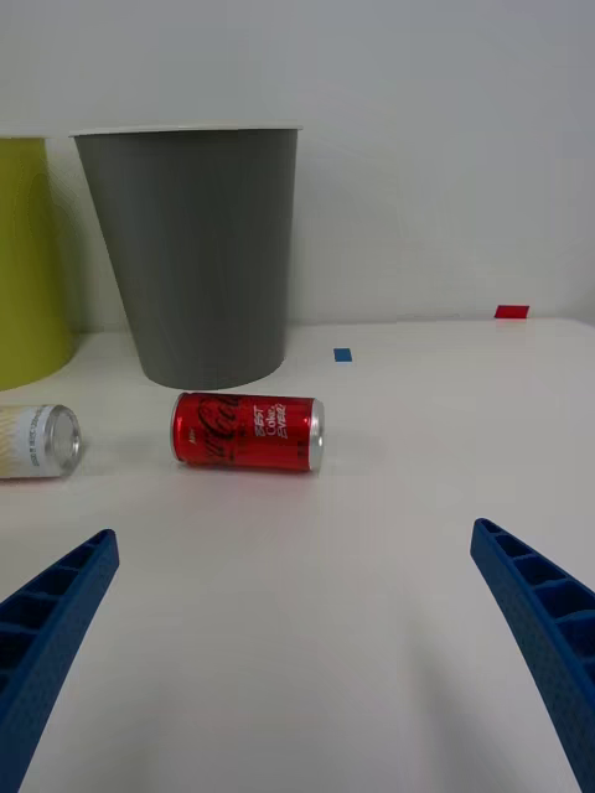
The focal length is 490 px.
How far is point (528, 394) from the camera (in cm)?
46.2
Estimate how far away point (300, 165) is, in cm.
54.4
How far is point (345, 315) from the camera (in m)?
0.64
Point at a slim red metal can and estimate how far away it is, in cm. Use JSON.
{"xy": [247, 433], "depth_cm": 33.5}
